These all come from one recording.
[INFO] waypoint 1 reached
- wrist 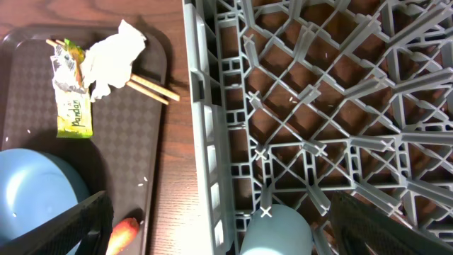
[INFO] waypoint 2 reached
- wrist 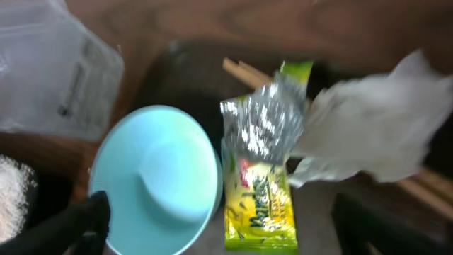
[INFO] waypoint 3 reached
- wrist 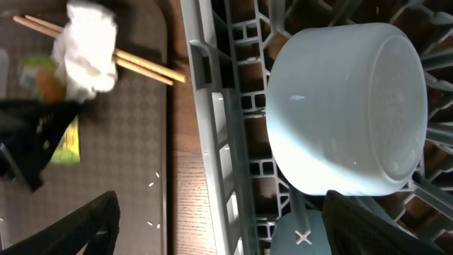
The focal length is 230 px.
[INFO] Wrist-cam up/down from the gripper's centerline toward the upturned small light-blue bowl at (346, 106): up
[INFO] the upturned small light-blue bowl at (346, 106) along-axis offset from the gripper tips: 34 mm
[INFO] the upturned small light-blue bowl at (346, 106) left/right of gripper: right
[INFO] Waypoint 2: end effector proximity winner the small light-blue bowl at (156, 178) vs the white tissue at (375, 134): the white tissue
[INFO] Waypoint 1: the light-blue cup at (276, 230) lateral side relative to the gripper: right
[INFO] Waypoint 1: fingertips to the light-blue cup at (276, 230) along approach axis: 85 mm
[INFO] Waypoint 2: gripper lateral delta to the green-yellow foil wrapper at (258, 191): right 27 mm
